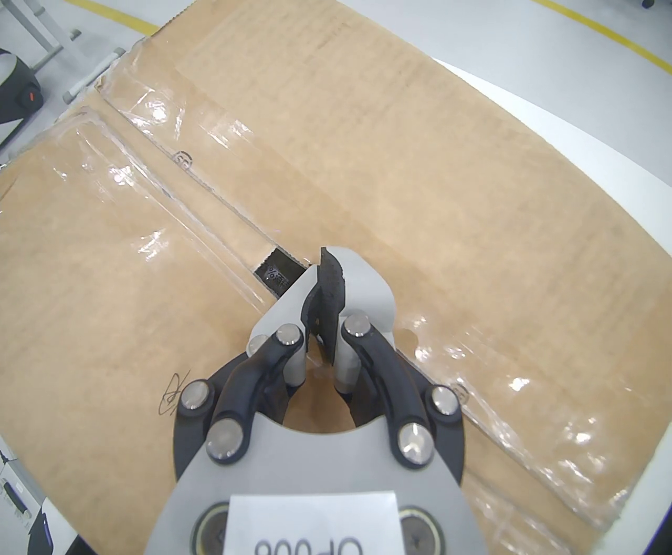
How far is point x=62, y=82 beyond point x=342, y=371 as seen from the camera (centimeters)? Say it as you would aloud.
One hundred thirty centimetres
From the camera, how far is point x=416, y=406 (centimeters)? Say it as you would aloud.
Six centimetres
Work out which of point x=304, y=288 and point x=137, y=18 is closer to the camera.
Point x=304, y=288
